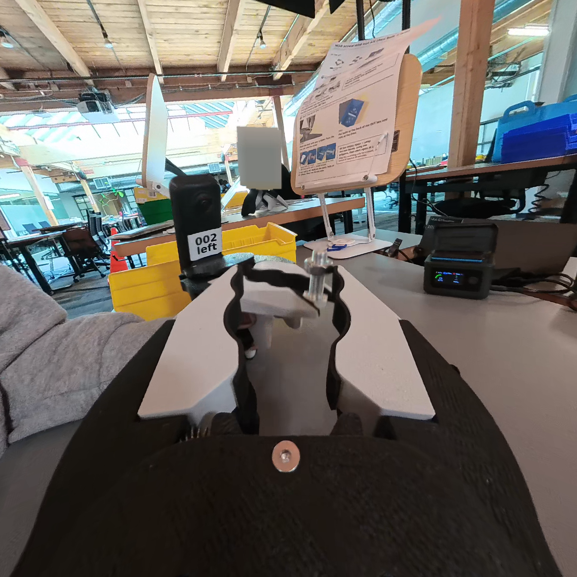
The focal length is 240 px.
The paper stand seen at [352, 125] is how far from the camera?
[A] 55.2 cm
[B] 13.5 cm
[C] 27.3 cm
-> A
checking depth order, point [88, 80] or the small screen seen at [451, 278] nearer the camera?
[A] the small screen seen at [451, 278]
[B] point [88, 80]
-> A
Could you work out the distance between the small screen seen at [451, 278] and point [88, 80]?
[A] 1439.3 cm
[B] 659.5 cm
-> B
